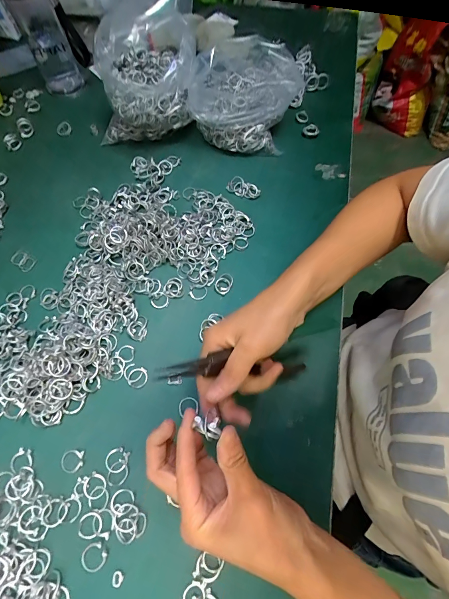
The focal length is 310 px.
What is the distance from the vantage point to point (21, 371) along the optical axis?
1.123 feet

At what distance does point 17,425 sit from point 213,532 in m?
0.25

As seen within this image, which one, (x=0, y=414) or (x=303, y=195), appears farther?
(x=303, y=195)

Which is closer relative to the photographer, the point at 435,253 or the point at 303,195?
the point at 435,253

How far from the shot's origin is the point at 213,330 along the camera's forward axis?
0.854 feet

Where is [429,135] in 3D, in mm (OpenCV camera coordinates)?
(1034, -827, 1588)

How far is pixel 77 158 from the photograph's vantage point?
502mm

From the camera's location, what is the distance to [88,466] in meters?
0.32

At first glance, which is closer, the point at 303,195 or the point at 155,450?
the point at 155,450

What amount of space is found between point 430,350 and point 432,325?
19 mm

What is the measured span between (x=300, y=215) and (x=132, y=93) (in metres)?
0.29

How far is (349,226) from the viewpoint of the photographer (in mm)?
321

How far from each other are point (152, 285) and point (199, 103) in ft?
0.92

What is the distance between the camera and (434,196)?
29.1 centimetres

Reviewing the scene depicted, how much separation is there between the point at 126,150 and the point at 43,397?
15.14 inches

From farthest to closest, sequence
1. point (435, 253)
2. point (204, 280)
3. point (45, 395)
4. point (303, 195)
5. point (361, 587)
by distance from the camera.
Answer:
point (303, 195), point (204, 280), point (45, 395), point (435, 253), point (361, 587)

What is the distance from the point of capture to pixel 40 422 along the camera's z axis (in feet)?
1.06

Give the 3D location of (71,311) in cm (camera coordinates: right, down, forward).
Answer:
(-18.8, 1.5, 38.5)

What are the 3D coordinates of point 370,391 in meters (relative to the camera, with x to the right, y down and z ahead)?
(0.147, 0.093, 0.316)

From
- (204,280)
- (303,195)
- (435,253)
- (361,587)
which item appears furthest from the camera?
(303,195)

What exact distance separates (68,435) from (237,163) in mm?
426

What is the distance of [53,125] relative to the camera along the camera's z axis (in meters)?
0.53

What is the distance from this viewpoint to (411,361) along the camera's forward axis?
0.24m
